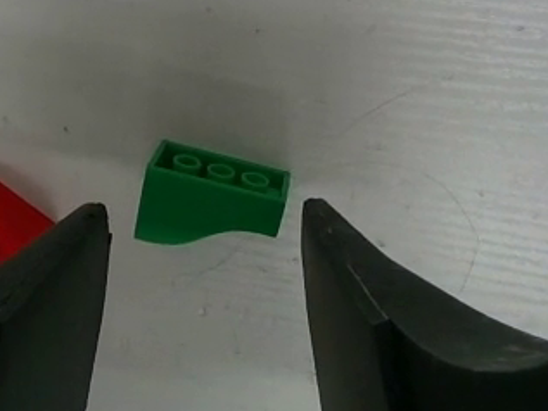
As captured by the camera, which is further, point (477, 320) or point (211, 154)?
point (211, 154)

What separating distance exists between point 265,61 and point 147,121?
0.105ft

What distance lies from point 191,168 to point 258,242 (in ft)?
0.100

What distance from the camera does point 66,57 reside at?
0.505ft

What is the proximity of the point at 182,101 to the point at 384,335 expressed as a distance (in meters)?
0.093

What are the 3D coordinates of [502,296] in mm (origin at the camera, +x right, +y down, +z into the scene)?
(56, 22, 175)

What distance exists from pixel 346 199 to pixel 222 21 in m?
0.052

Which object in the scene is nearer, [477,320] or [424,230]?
[477,320]

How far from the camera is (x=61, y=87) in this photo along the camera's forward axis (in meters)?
0.157

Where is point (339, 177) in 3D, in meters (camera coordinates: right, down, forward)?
(0.015, -0.007, 0.163)

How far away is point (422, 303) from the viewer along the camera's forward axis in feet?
0.300

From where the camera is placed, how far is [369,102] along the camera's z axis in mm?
154

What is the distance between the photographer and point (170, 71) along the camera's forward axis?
0.154 meters

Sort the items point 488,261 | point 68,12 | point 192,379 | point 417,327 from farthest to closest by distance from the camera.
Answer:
point 192,379 → point 488,261 → point 68,12 → point 417,327

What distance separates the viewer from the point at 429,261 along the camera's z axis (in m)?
0.172

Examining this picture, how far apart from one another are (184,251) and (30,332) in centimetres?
8.4

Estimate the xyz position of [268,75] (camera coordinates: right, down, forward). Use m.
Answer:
(-0.001, -0.030, 0.153)

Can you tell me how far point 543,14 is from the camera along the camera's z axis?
143 millimetres

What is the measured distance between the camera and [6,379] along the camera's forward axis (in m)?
0.083

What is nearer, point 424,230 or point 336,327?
point 336,327

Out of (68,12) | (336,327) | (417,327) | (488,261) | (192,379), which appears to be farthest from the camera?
(192,379)

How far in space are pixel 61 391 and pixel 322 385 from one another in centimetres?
4.5

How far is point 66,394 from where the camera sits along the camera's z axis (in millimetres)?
113
